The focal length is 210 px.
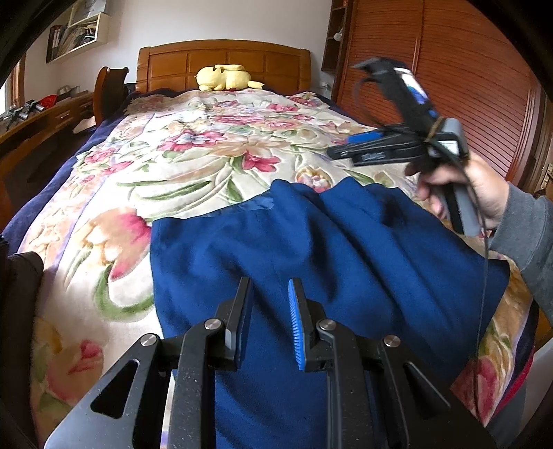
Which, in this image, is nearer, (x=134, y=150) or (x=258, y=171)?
(x=258, y=171)

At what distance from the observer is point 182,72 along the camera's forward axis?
1147mm

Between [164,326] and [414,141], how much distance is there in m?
0.29

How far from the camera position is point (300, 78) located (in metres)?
1.43

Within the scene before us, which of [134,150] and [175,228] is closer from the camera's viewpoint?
[175,228]

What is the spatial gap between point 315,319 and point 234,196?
296 millimetres

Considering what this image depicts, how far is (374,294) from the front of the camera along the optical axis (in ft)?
0.64

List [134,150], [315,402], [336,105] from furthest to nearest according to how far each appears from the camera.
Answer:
[336,105] → [134,150] → [315,402]

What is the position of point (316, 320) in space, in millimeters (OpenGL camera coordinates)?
(19, -37, -83)

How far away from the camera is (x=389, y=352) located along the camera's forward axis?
59 mm

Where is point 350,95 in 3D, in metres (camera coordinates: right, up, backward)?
(0.566, 0.975, -1.207)

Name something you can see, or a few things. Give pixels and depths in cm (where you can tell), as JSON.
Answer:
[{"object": "desk", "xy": [41, 117]}, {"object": "wooden headboard", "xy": [199, 56], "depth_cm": 112.5}, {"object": "wooden wardrobe", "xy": [449, 86]}, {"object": "floral quilt", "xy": [194, 152], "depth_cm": 48.2}, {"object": "dark garment", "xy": [17, 311]}, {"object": "large navy blue garment", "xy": [311, 263], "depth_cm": 22.3}]

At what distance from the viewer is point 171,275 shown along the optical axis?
20.3 centimetres

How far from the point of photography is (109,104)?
732 mm

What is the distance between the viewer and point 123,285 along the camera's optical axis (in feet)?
0.64

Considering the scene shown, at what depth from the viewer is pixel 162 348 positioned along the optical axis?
66mm

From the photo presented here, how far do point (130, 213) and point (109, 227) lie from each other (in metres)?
0.04

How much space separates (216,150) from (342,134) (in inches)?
21.12
